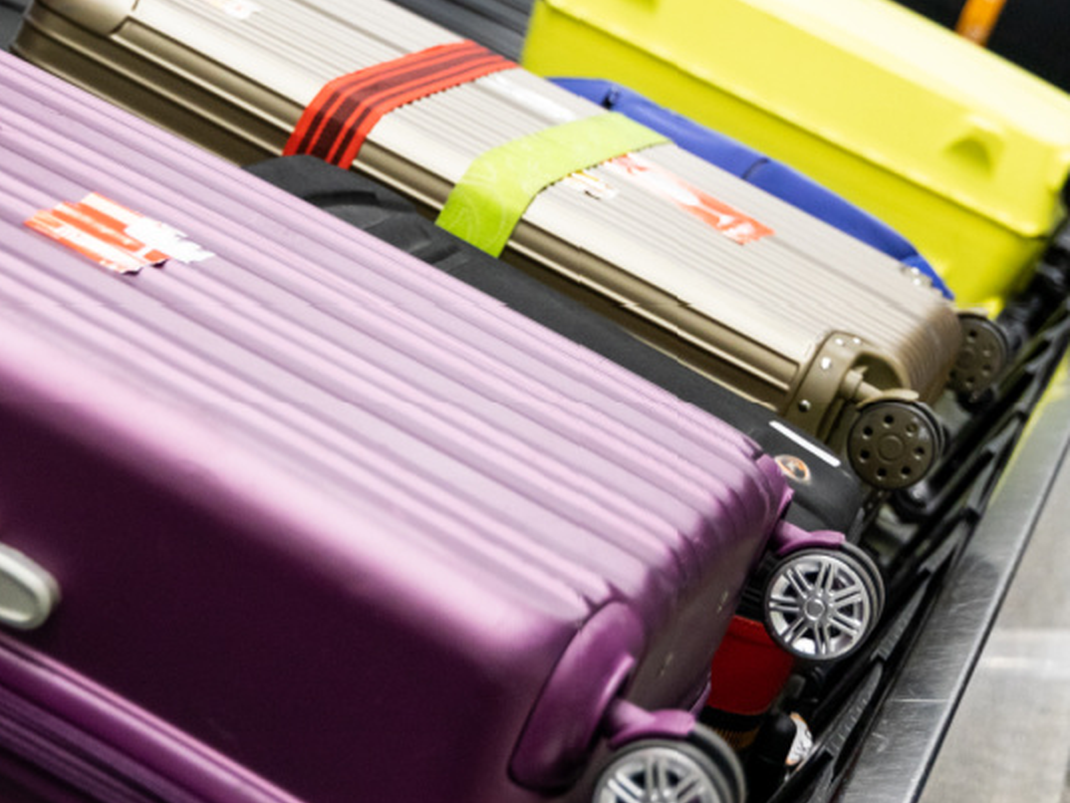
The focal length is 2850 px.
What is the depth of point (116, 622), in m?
1.181
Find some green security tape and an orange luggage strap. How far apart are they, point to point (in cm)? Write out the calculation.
Green security tape: pixel (533, 174), depth ≈ 174.7 cm
Orange luggage strap: pixel (383, 94), depth ≈ 176.7 cm
Difference across the image ≈ 10.4 cm
Depth difference = 176.7 − 174.7 = 2.0 cm
Total distance = √(difference across the image² + depth difference²) = √(10.4² + 2.0²) = 10.6 cm
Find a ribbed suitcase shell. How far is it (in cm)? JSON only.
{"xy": [572, 236], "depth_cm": 171.4}
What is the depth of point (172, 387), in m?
1.199
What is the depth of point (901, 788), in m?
1.443
